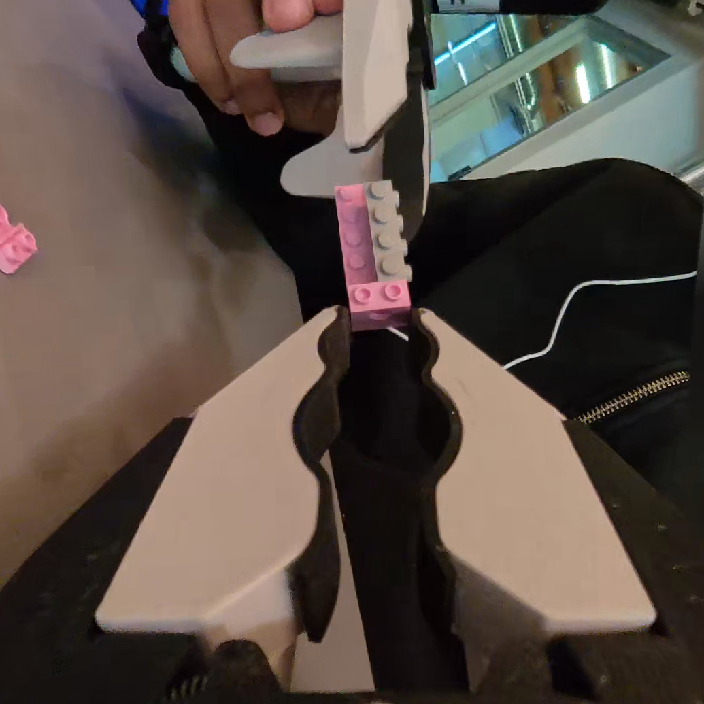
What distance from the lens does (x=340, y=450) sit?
0.298 m

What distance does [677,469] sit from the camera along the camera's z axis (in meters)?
0.244

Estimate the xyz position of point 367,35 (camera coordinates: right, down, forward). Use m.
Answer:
(0.005, -0.087, 0.154)

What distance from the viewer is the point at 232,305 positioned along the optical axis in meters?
0.274

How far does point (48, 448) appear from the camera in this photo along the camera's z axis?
0.132 m

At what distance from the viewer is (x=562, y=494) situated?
7.8 cm

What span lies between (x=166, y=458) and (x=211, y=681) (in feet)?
0.119

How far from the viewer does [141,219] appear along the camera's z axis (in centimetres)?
23.1

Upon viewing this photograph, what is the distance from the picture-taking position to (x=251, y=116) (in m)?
0.244

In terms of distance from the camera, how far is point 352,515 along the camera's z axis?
270 millimetres

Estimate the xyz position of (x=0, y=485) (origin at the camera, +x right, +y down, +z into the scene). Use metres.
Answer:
(-0.071, 0.028, 0.116)

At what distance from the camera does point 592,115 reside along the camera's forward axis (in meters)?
2.925

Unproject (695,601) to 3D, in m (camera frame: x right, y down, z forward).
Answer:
(0.042, 0.030, 0.063)
